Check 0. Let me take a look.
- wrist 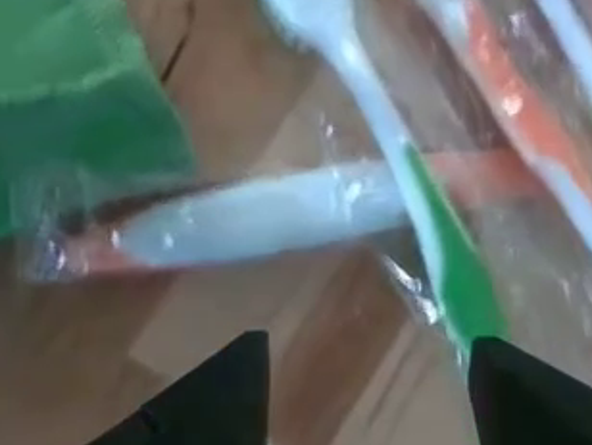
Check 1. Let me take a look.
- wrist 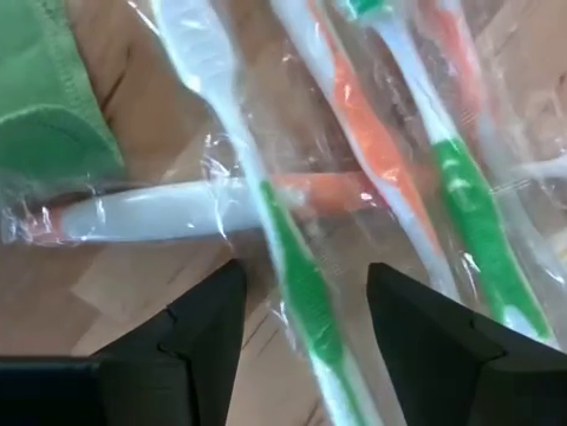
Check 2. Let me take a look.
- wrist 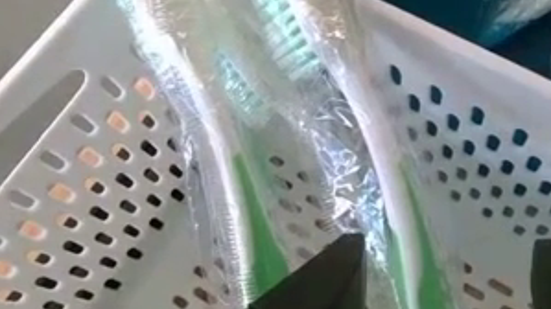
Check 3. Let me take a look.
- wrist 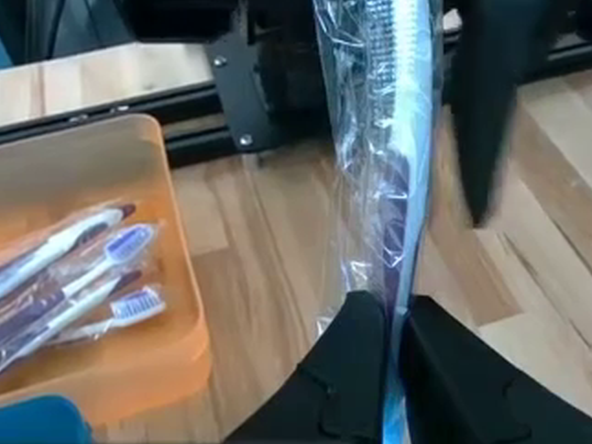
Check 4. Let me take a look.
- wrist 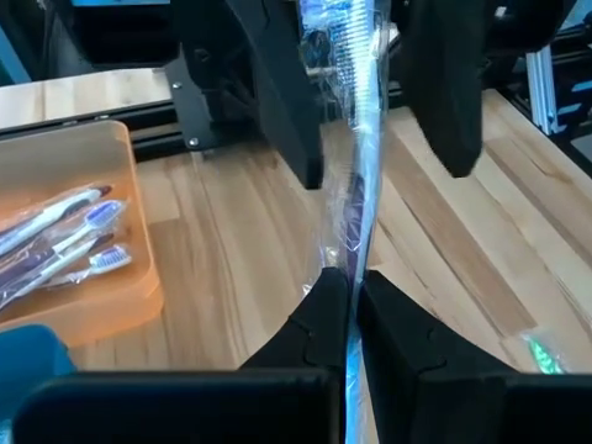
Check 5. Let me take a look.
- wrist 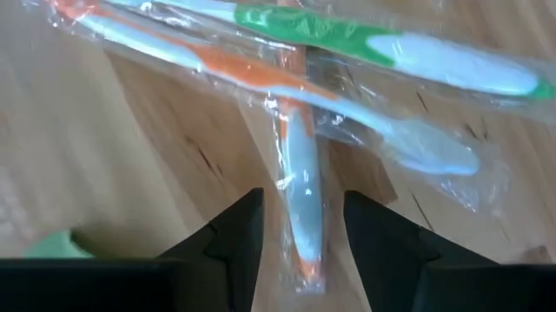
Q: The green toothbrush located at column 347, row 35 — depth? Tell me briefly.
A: Depth: 9.8 cm.
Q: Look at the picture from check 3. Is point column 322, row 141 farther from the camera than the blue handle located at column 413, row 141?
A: Yes
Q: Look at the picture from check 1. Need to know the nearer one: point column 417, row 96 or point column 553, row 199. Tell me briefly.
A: point column 417, row 96
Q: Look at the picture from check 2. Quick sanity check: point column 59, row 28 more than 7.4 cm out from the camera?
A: Yes
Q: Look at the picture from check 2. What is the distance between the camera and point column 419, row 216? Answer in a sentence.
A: That's 12.0 cm.
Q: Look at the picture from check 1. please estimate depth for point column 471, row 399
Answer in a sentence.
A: The depth is 5.9 cm.
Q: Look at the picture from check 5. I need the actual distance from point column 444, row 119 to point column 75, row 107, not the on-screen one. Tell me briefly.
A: Somewhere around 15.5 cm.
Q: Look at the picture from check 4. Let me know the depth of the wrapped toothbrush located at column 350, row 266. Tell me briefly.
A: 9.8 cm or so.
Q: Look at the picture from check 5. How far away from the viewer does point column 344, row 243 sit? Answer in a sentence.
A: The depth is 11.5 cm.
